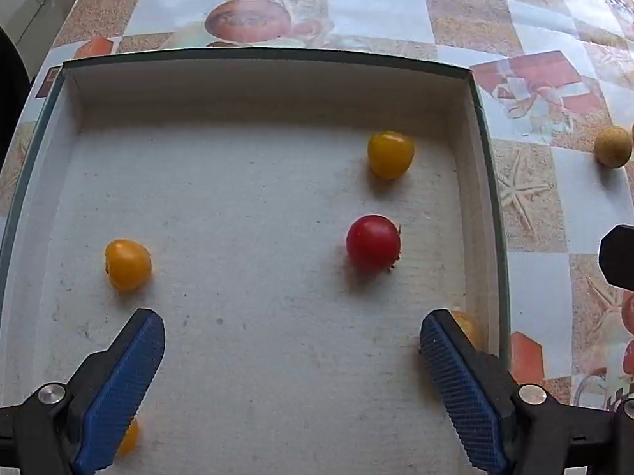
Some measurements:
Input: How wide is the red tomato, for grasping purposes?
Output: 2.2 centimeters.
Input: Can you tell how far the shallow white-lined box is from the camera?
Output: 17.3 centimeters.
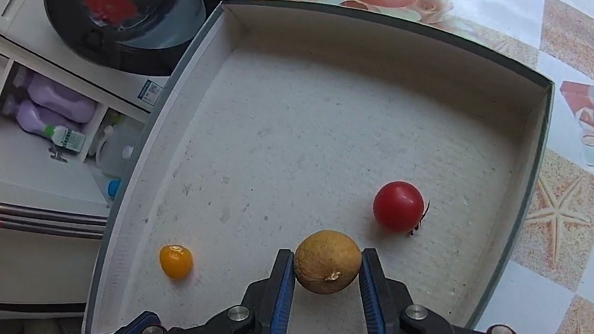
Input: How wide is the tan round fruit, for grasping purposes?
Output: 2.6 centimeters.
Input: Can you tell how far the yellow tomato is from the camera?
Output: 15.2 centimeters.
